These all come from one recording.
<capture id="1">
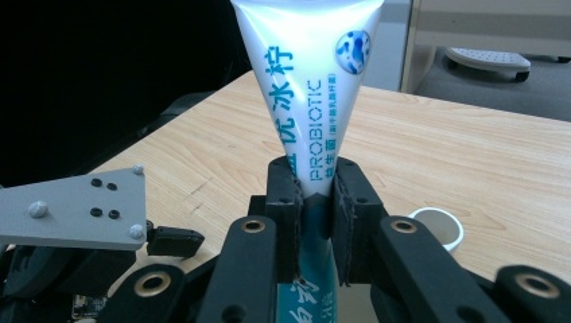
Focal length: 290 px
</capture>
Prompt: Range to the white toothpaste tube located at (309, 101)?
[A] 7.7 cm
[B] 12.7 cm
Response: [A]

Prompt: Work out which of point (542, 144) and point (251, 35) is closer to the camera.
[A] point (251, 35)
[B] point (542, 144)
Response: [A]

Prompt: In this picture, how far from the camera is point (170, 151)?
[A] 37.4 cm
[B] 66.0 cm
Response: [A]

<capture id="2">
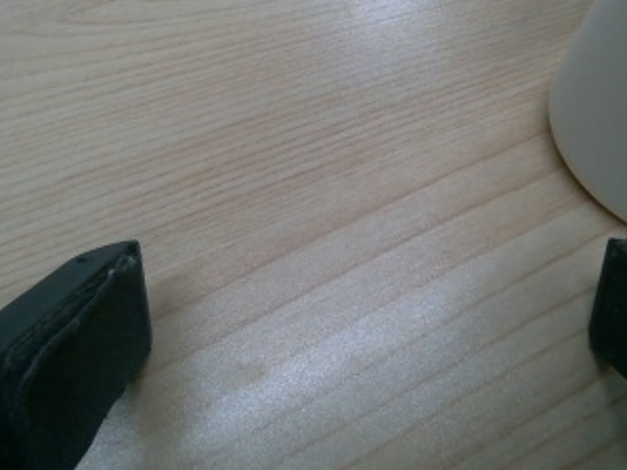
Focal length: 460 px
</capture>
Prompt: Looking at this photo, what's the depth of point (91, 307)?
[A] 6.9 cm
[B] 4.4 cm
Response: [A]

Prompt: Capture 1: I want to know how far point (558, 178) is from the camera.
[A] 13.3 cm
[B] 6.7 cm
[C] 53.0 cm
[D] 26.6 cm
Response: [D]

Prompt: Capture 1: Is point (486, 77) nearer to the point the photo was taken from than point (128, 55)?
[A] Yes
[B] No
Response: [B]

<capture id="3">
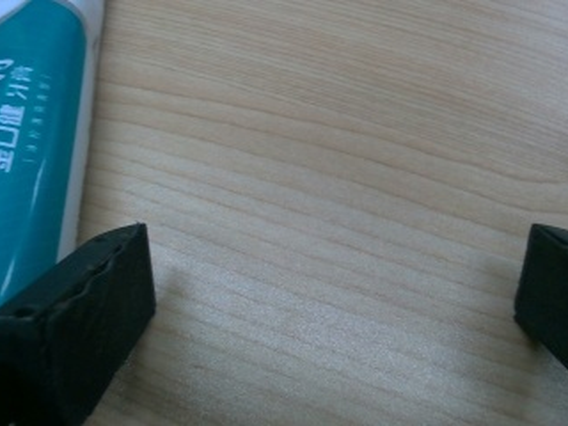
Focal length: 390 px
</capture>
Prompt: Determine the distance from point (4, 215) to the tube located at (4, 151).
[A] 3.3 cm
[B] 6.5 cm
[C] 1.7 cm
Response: [C]

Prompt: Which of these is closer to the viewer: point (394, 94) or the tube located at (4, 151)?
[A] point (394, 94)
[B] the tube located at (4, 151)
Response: [B]

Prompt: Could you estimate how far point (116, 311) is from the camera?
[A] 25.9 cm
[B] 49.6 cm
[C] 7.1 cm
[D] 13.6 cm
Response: [C]

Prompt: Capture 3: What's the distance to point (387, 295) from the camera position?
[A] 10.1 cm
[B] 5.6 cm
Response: [A]

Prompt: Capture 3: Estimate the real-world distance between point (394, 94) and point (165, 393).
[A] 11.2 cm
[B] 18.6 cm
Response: [A]

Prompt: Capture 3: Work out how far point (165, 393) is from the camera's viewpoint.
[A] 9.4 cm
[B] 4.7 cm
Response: [A]

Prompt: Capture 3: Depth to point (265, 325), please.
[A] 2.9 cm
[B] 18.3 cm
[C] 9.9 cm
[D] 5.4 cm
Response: [C]

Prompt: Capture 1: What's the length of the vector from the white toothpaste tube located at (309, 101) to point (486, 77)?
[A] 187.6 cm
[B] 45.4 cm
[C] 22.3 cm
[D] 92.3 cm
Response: [A]

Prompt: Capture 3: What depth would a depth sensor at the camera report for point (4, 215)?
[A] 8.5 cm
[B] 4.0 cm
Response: [A]

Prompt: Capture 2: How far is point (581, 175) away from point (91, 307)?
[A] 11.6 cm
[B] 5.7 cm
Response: [A]

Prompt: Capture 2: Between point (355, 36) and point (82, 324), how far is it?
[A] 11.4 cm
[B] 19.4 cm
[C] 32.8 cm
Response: [A]

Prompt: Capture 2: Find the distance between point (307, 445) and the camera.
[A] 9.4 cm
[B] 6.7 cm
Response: [A]

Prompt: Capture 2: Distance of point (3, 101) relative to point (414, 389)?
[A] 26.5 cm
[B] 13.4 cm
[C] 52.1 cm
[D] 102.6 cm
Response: [B]

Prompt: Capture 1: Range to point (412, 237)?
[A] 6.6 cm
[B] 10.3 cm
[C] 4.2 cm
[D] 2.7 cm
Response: [A]

